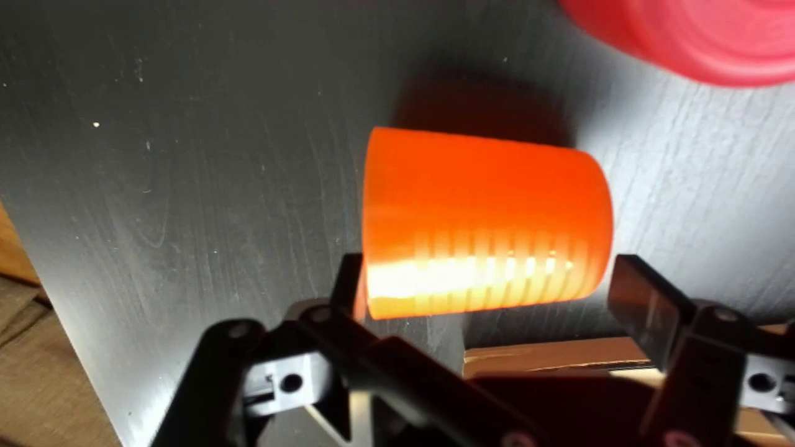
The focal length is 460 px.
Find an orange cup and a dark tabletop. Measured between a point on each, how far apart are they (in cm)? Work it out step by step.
Orange cup: at (487, 212), depth ≈ 14.3 cm
Dark tabletop: at (205, 185), depth ≈ 24.4 cm
Offset across the image ≈ 13.3 cm
Depth offset = 24.4 - 14.3 = 10.1 cm
Distance = √(offset across the image² + depth offset²) = √(13.3² + 10.1²) = 16.7 cm
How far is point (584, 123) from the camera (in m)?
0.189
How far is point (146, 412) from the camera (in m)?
0.387
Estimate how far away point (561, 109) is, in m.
0.188
